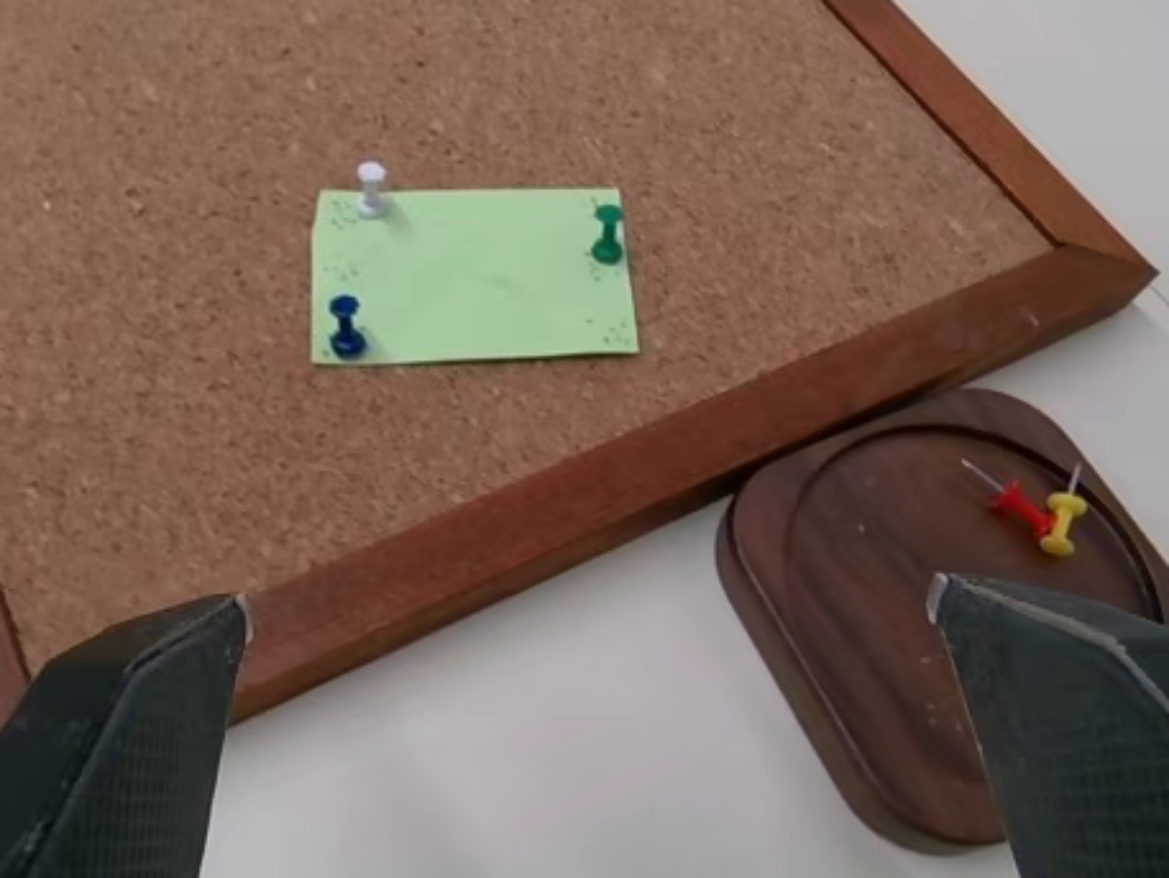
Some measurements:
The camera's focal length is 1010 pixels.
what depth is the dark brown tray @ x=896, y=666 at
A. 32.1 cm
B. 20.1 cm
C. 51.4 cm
B
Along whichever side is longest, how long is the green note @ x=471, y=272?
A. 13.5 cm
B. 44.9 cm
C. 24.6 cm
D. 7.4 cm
D
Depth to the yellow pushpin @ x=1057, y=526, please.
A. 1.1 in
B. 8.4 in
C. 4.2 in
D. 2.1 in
B
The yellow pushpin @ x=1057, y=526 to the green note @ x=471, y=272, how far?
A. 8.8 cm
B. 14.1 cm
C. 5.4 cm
B
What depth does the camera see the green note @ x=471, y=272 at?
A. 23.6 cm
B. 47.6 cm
A
